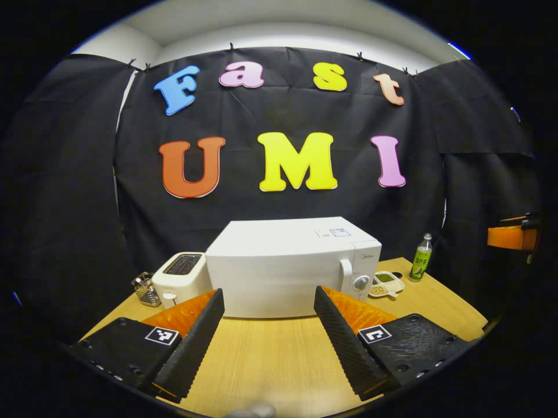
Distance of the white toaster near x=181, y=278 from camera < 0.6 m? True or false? True
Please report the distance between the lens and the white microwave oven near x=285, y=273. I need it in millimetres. 380 mm
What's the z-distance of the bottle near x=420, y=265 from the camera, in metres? 0.494 m
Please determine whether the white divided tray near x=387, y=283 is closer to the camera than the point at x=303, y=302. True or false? False
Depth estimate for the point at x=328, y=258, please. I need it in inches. 14.9 in
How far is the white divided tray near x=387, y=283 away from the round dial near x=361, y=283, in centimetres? 24.7 cm
